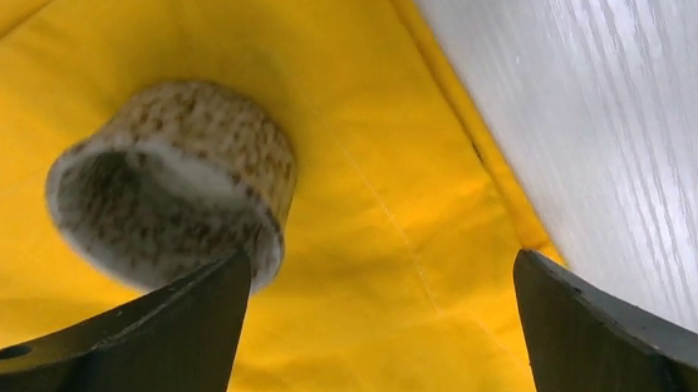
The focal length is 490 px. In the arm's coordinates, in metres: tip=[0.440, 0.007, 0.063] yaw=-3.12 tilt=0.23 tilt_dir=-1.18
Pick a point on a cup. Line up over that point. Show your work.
Cup: pixel (185, 181)
Going straight down, the gripper lands at: (390, 178)
Offset right in the picture ~ -0.076 m
Offset up in the picture ~ -0.002 m
Picture right, in the arm's axes = (cos(yaw), sin(yaw)) = (cos(-3.12), sin(-3.12)) = (-1.000, -0.022)
Picture up, in the arm's axes = (-sin(yaw), cos(yaw)) = (0.022, -1.000)
Move = offset right * picture right + offset up * picture up = -0.076 * (-1.000, -0.022) + (-0.002) * (0.022, -1.000) = (0.076, 0.004) m
Target = tip + move = (0.440, 0.007) + (0.076, 0.004) = (0.516, 0.011) m
Length of the move = sqrt(0.076**2 + 0.004**2) = 0.076 m
Lined up already (within 0.02 m)? 0.076 >= 0.02, so no
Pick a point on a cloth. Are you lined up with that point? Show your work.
Cloth: pixel (383, 366)
Going straight down, the gripper lands at: (390, 178)
Offset right in the picture ~ -0.003 m
Offset up in the picture ~ -0.130 m
Picture right, in the arm's axes = (cos(yaw), sin(yaw)) = (cos(-3.12), sin(-3.12)) = (-1.000, -0.022)
Picture up, in the arm's axes = (-sin(yaw), cos(yaw)) = (0.022, -1.000)
Move = offset right * picture right + offset up * picture up = -0.003 * (-1.000, -0.022) + (-0.130) * (0.022, -1.000) = (0.000, 0.130) m
Target = tip + move = (0.440, 0.007) + (0.000, 0.130) = (0.440, 0.137) m
Length of the move = sqrt(0.000**2 + 0.130**2) = 0.130 m
Lined up (within 0.02 m)? 0.130 >= 0.02, so no
